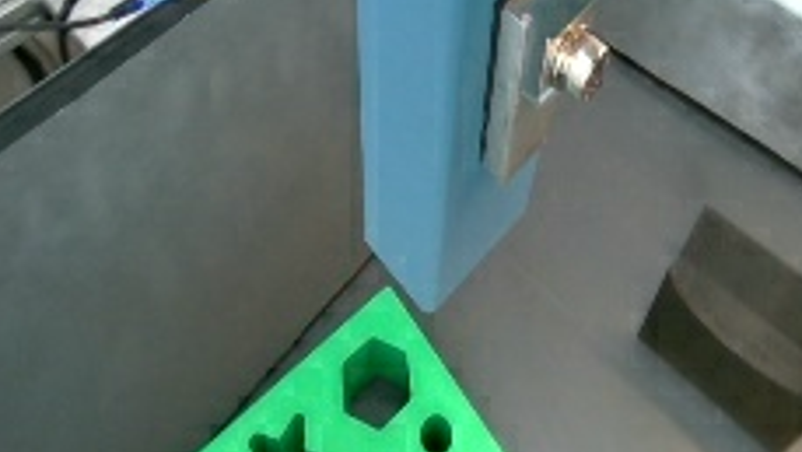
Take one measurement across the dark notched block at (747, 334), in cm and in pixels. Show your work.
True span ≈ 11.0 cm
Opposite edges: (706, 391), (794, 273)
Apparent span = sqrt((794 - 706)^2 + (391 - 273)^2) = 147 px
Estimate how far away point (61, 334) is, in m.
0.37
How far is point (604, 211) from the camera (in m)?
0.53
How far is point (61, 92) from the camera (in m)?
0.37
